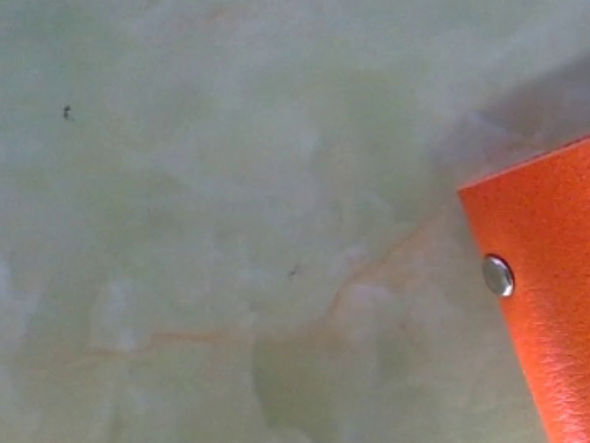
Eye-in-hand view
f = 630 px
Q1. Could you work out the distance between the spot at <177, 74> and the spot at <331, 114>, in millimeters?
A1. 25 millimeters.

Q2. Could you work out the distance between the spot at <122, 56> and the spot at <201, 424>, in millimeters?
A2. 60 millimeters.

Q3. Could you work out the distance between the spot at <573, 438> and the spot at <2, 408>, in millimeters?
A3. 92 millimeters.

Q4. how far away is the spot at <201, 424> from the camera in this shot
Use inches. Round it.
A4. 4 inches.

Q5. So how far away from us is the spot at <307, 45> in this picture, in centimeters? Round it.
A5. 10 centimeters.

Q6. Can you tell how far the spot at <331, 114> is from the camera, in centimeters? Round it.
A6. 10 centimeters.

